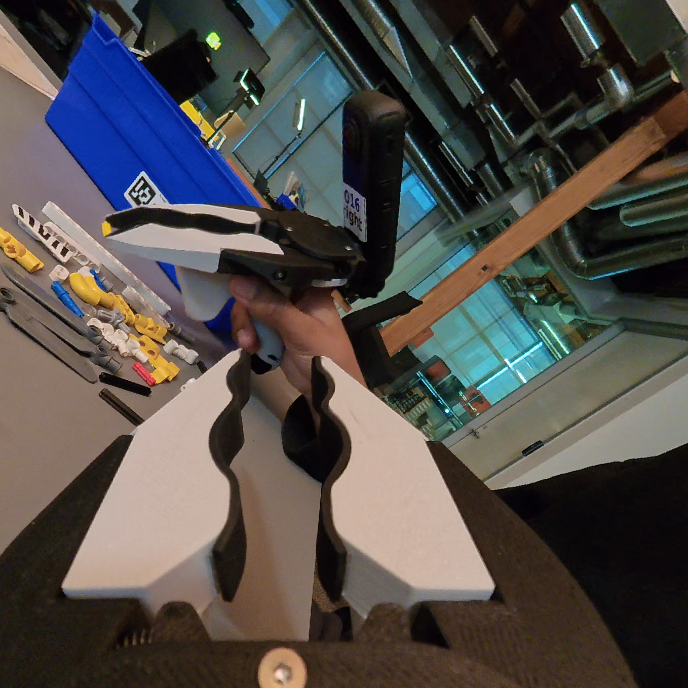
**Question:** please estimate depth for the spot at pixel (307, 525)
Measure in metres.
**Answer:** It's about 0.265 metres away.

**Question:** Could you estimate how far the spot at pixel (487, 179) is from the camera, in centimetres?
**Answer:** It's roughly 510.7 centimetres from the lens.

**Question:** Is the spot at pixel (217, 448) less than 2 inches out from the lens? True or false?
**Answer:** false

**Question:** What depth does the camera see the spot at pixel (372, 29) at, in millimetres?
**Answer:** About 4912 millimetres.

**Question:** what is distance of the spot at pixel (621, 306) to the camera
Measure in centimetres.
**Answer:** 398.8 centimetres from the camera.

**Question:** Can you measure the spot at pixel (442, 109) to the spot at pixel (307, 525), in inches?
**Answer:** Just about 215.9 inches.

